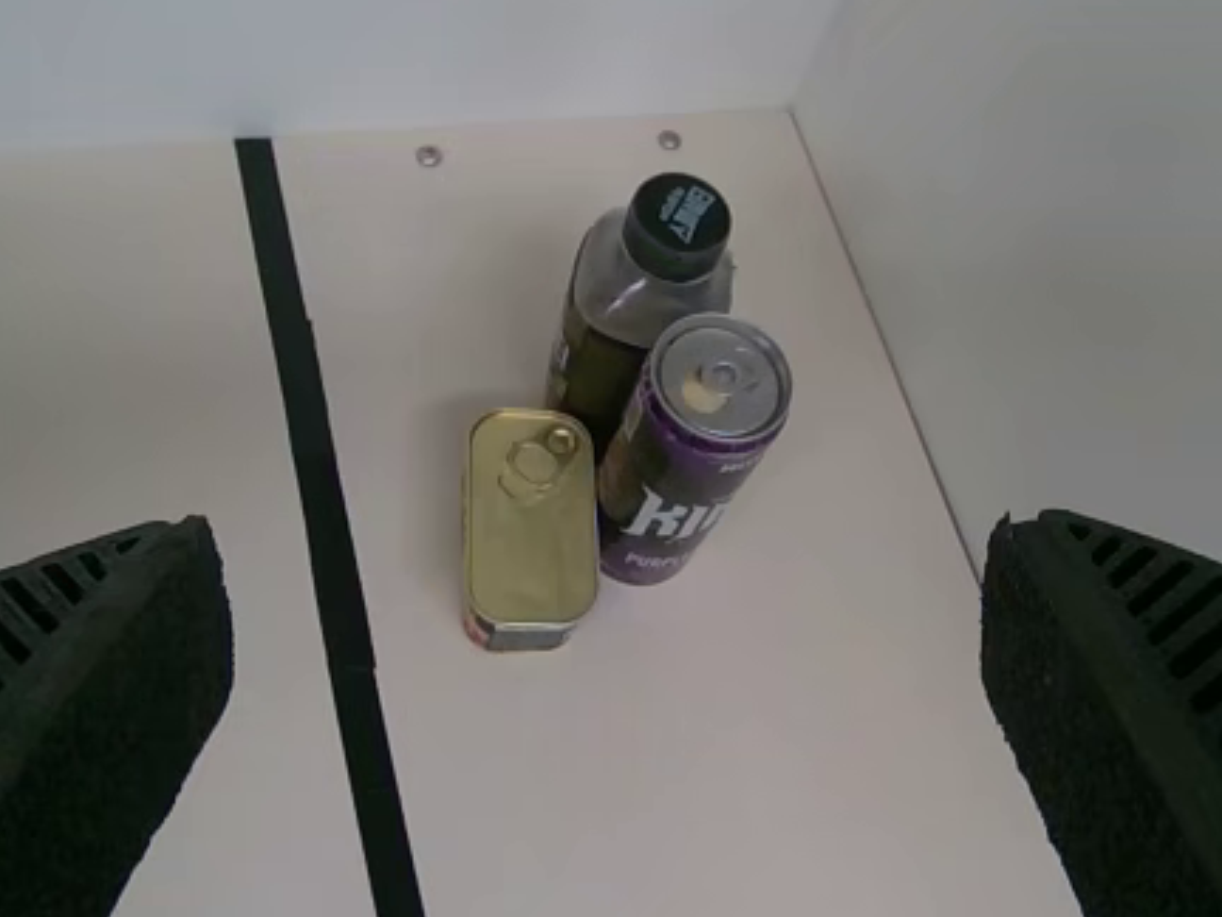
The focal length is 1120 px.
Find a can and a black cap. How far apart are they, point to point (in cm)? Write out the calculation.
Can: pixel (714, 397), depth ≈ 40.8 cm
Black cap: pixel (674, 227), depth ≈ 41.7 cm
Difference across the image ≈ 6.6 cm
Depth difference = 41.7 - 40.8 = 0.9 cm
Straight-line distance = √(difference across the image² + depth difference²) = √(6.6² + 0.9²) = 6.7 cm
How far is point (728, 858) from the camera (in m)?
0.486
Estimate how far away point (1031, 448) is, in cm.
53.0
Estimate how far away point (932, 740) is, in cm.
53.4
